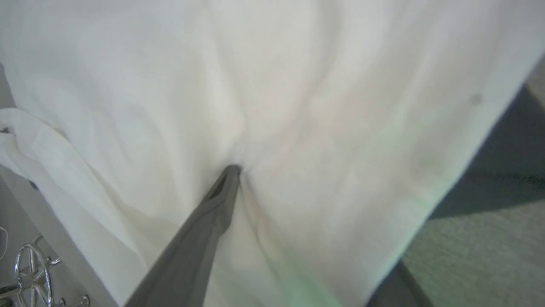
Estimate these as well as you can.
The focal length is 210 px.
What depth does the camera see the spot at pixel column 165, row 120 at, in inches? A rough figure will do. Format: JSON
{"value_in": 5}

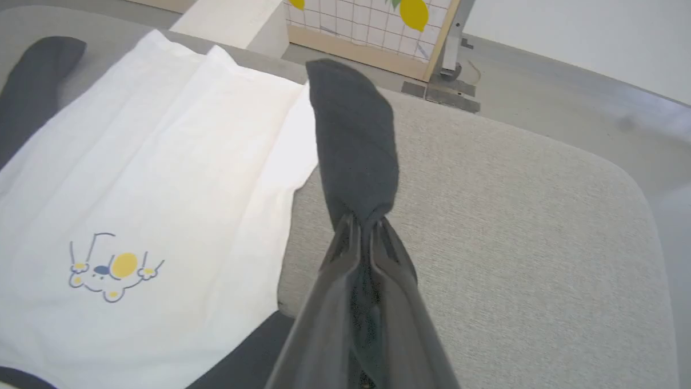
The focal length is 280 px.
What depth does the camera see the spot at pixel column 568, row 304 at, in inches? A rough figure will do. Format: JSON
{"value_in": 11}

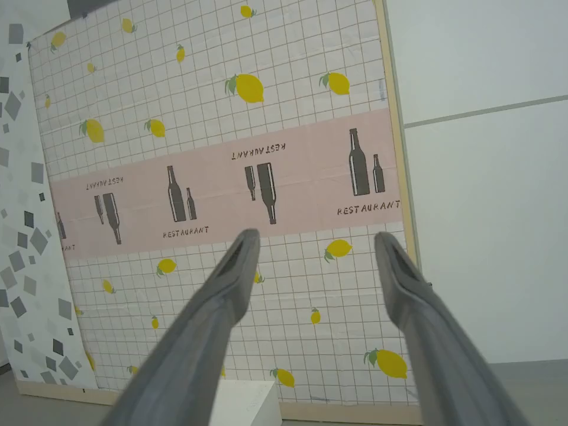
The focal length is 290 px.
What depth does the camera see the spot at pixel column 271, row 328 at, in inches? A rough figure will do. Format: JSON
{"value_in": 37}

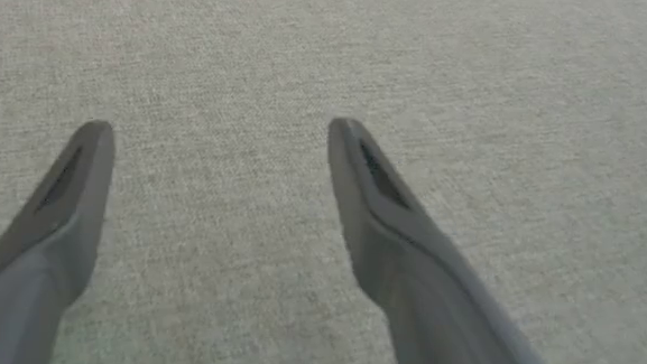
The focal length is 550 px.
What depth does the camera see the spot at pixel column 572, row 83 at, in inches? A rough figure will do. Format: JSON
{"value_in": 9}

